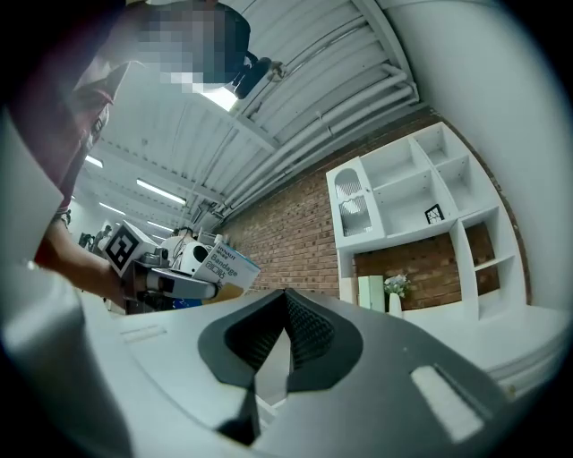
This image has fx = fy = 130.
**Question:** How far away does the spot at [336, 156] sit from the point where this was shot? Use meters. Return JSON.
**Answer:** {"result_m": 1.506}

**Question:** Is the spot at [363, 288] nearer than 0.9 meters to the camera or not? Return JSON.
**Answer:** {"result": true}

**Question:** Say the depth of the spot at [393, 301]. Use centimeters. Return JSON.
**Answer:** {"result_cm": 61.5}

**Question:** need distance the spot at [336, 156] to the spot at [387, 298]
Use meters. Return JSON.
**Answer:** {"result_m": 1.557}

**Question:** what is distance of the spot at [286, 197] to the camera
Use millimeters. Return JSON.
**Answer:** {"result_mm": 1937}

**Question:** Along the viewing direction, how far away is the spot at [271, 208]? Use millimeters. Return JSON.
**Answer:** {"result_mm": 2124}

